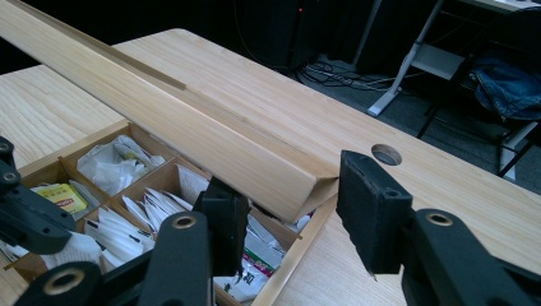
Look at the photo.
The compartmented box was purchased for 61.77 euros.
**I want to know how far the spot at pixel 274,26 is from the camera.**
65.8 inches

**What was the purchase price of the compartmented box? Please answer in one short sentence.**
The compartmented box cost 61.77 euros.

**Looking at this photo, is the yellow tea bag @ 58,194 or the spot at pixel 200,279 farther from where the picture was taken?**
the yellow tea bag @ 58,194

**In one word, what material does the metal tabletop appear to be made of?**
Wood

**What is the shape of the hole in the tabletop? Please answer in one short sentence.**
The hole in the tabletop is round.

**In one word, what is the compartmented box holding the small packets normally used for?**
Storage

**How much is the distance from the yellow tea bag @ 58,194 to the spot at pixel 467,49?**
89.3 inches

